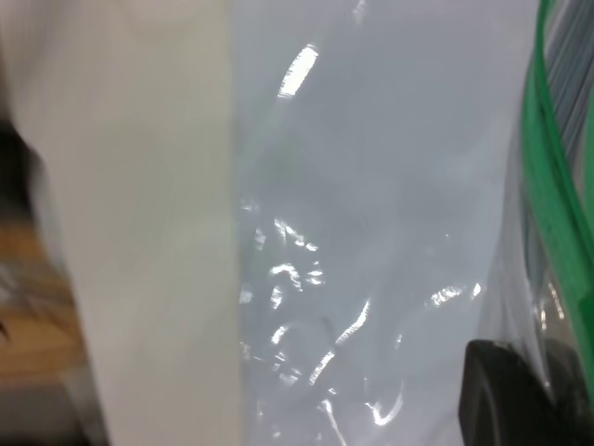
From the camera, how far is the spot at 188,76, in millimetres?
350 mm
I'd like the distance from the camera to the spot at 95,188. I need it in millimetres.
404 mm
What's the range from the camera to the spot at 303,318, in millimetres?
268 mm
If I drew a straight line from the spot at 188,76 to the spot at 104,161, how long would it be, in millimetres?
97 mm
Which one's nearer, the spot at 318,68 or the spot at 104,161?
the spot at 318,68
Find the real distance, not the image one, between the spot at 95,188 and the spot at 303,318. I need it in millimetres.
211 mm
What's the camera depth reading for the spot at 263,338, in millimetres?
283 mm
Would you say the spot at 246,229 lies more than 600 mm from where the camera is?
no
